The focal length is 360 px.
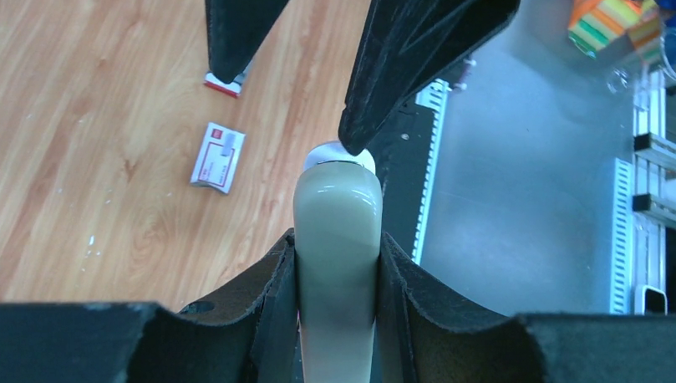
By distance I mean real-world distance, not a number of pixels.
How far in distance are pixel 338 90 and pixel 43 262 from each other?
34.6 cm

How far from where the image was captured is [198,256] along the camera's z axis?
363 mm

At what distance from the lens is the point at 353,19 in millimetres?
471

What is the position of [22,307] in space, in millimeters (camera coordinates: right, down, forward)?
(-30, 11, 34)

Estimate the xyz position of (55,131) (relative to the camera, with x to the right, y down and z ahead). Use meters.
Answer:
(-0.266, -0.056, 0.339)

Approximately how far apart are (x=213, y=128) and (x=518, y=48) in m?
0.479

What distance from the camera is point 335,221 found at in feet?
0.354

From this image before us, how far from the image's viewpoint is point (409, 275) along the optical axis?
0.098m

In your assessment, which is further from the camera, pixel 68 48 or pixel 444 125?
pixel 444 125

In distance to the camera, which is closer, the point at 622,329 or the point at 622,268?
the point at 622,329

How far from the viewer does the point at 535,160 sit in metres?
0.534

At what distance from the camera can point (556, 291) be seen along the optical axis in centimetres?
50.6

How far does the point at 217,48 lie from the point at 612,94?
2.362ft

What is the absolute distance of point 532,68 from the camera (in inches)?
22.23

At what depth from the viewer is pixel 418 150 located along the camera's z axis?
46.3cm

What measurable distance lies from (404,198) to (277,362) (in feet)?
1.228

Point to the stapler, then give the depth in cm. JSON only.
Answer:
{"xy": [335, 201], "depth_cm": 10.5}

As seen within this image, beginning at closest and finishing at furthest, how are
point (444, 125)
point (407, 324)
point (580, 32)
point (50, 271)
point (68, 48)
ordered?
point (407, 324) < point (50, 271) < point (68, 48) < point (444, 125) < point (580, 32)
